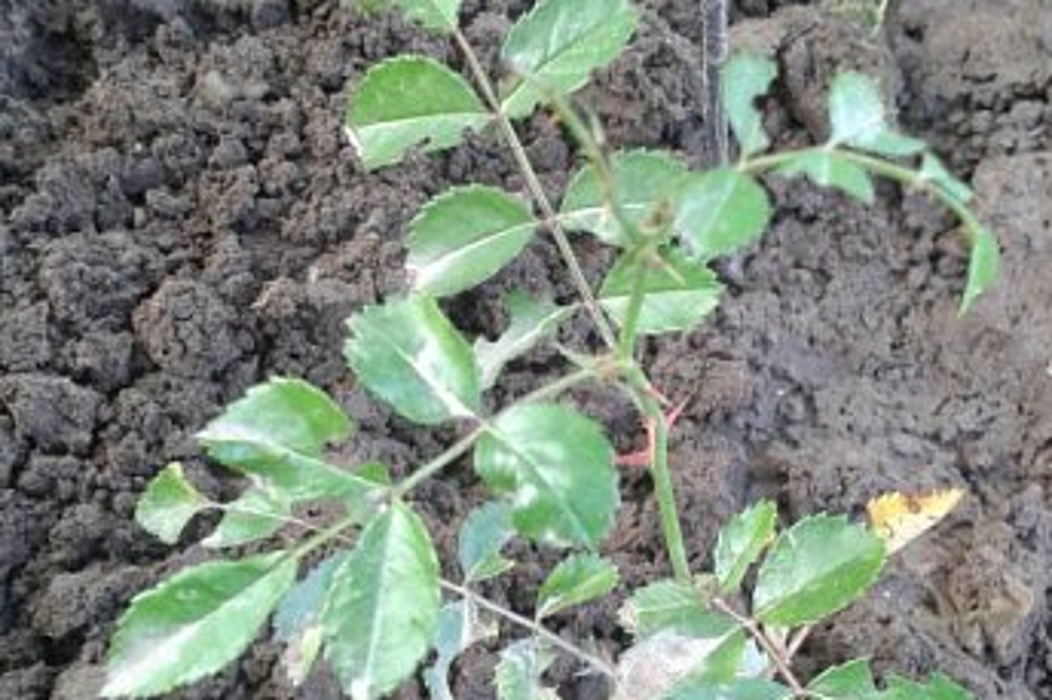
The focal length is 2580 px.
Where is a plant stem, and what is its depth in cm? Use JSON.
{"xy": [536, 194], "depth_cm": 45.8}
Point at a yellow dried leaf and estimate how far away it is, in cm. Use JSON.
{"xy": [909, 515], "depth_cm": 56.8}
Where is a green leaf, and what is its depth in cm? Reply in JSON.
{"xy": [383, 606], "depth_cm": 40.6}
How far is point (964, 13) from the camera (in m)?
0.712
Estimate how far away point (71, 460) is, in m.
0.578
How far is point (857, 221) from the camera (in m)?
0.659
